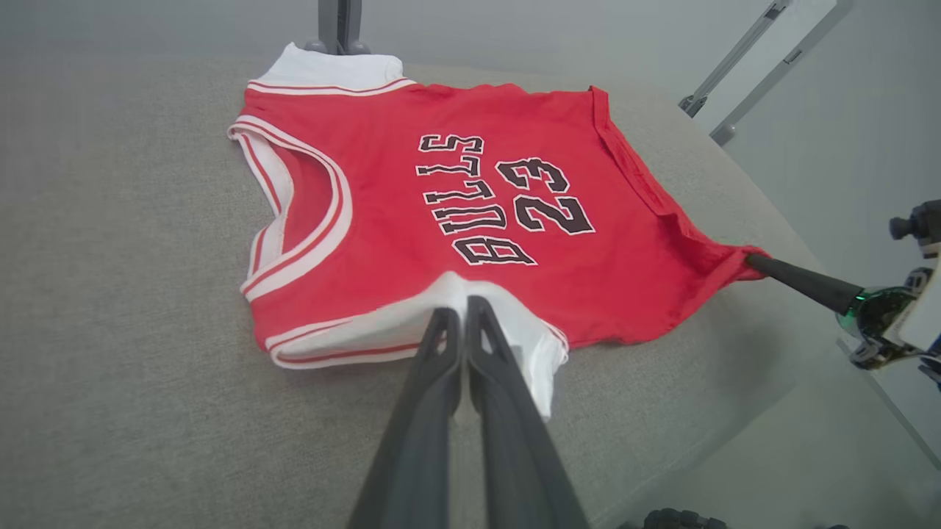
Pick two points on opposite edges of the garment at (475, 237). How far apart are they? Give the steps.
Physical size ≈ 40.8 cm
Edge pixels: (271, 206), (747, 279)
Apparent size = sqrt((747 - 271)^2 + (279 - 206)^2) = 482 px
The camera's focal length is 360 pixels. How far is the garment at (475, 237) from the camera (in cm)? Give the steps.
Distance = focal length * physical size / apparent size = 360 * 40.8 / 482 = 30.5 cm
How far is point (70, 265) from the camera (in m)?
0.193
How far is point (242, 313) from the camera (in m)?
0.209
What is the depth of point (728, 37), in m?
0.910
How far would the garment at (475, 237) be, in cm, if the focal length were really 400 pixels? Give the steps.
Distance = focal length * physical size / apparent size = 400 * 40.8 / 482 = 33.9 cm
